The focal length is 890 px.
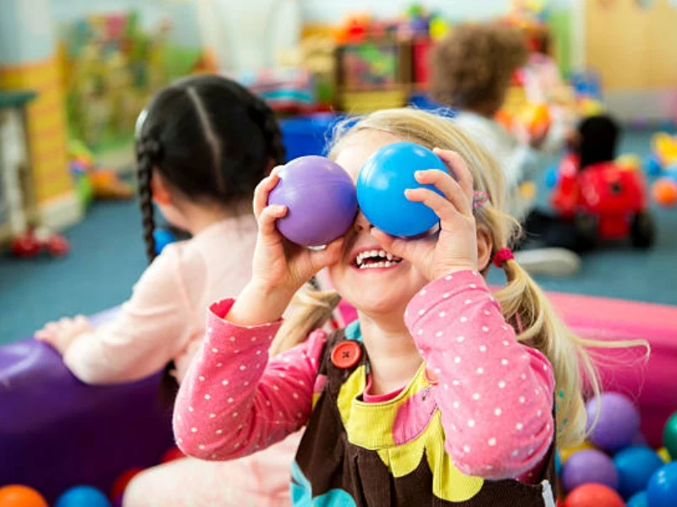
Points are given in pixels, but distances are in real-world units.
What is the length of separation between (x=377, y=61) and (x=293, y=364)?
4.65m

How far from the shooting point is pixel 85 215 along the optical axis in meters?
3.66

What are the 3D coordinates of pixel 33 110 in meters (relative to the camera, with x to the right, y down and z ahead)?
(-1.15, -0.54, 3.32)

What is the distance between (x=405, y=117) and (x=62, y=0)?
3.52 meters

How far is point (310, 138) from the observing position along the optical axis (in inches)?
119

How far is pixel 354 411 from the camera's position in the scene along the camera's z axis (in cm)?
81

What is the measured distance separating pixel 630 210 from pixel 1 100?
6.70 feet

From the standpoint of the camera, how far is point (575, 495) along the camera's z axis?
1.19 meters

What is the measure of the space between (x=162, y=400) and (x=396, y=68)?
4309 millimetres

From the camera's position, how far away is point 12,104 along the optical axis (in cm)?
301

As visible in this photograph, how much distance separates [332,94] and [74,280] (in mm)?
2963

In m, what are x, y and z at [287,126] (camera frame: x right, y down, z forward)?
(-0.18, -0.45, 3.15)

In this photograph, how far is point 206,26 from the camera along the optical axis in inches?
210

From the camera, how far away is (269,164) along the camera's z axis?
1235 millimetres

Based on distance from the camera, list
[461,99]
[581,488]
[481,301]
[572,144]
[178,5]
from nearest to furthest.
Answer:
[481,301] → [581,488] → [461,99] → [572,144] → [178,5]

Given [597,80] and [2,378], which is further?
[597,80]

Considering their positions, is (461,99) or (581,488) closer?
(581,488)

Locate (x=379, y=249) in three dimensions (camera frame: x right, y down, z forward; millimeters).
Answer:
(34, -3, 743)

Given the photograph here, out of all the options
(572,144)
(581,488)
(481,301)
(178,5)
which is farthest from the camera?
(178,5)

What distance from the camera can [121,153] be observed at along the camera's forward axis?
14.6ft

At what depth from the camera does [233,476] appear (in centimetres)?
111

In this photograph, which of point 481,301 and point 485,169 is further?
point 485,169

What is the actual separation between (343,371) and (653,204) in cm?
279
